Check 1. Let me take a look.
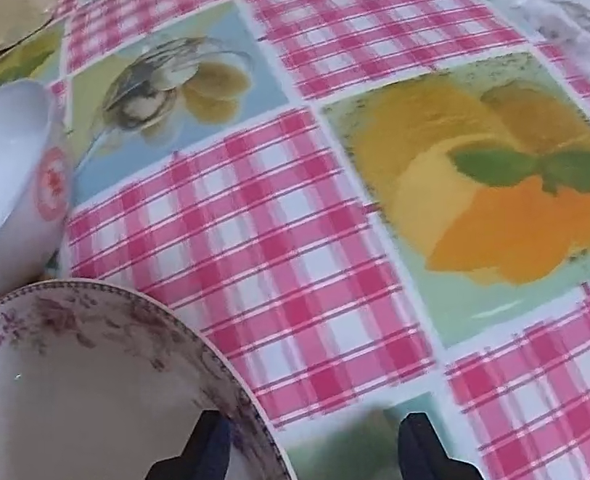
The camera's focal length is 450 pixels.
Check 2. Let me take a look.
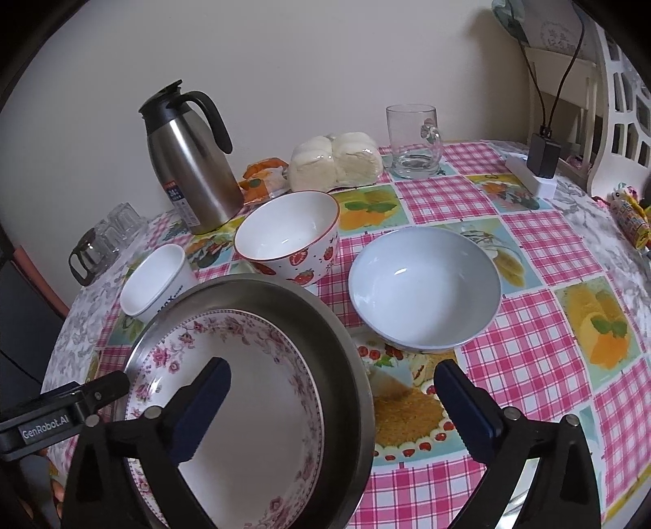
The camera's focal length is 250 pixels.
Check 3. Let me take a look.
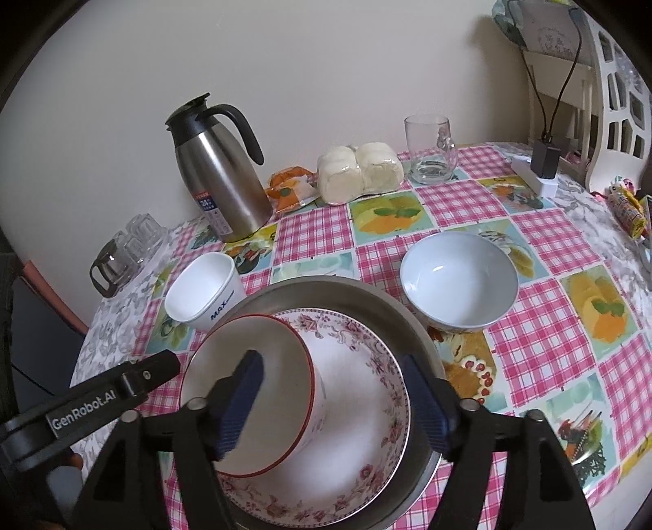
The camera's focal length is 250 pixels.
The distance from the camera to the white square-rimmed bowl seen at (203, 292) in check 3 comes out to 34.3 centimetres.
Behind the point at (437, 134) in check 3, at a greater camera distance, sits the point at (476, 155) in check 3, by 10.0 centimetres.
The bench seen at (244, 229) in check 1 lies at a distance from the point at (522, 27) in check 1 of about 18.4 centimetres.
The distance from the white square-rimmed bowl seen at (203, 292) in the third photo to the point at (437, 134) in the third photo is 44.3 centimetres.
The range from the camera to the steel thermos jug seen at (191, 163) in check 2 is 31.9 centimetres.
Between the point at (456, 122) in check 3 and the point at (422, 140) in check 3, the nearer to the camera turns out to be the point at (422, 140) in check 3.
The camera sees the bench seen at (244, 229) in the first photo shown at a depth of 16.8 centimetres.
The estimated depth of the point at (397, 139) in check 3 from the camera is 50.2 centimetres.
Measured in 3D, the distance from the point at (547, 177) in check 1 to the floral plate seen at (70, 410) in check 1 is 20.0 centimetres.
